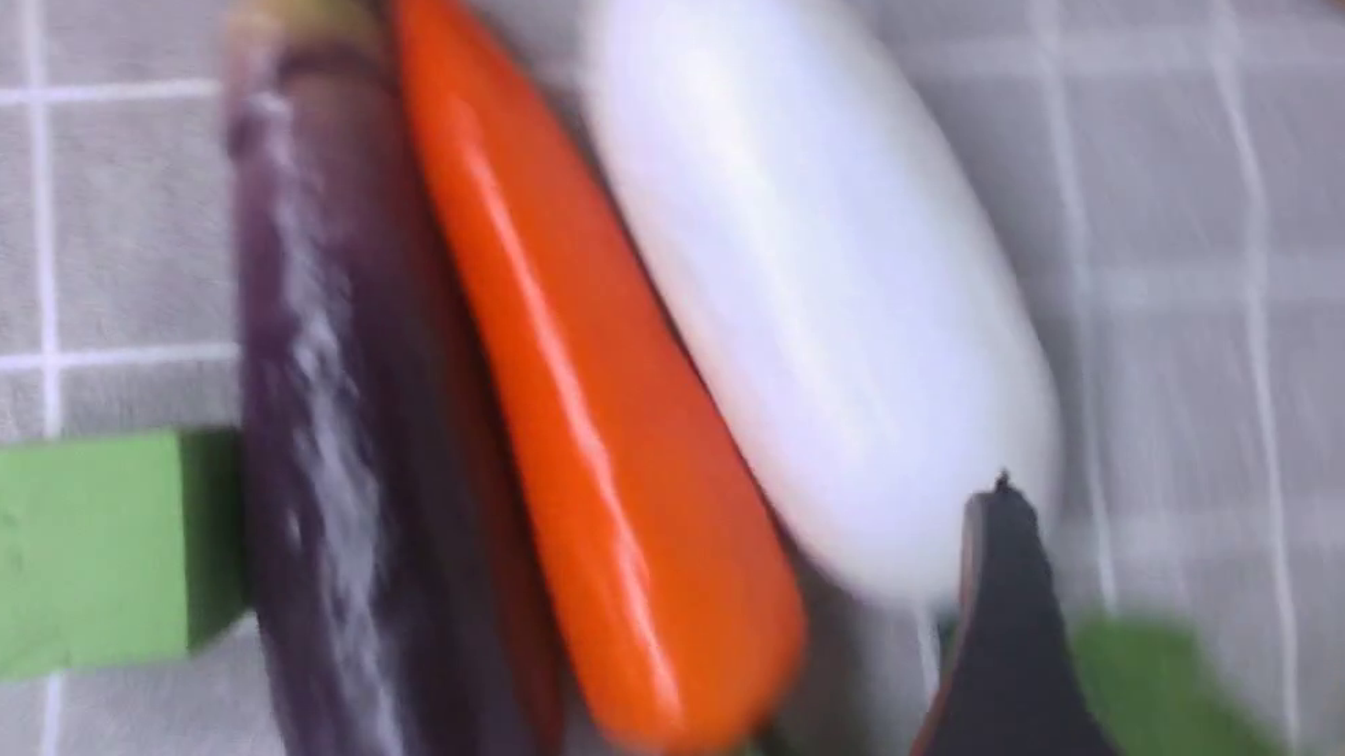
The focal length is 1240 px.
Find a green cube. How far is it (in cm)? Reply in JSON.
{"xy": [67, 549], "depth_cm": 20.6}
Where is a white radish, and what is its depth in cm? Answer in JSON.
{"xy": [808, 251], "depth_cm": 22.5}
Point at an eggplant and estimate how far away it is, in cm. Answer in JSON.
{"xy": [317, 388], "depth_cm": 20.6}
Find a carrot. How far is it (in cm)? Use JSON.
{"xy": [577, 388], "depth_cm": 22.1}
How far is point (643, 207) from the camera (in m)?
0.236
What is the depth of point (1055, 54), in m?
0.291
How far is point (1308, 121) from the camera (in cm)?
29.9
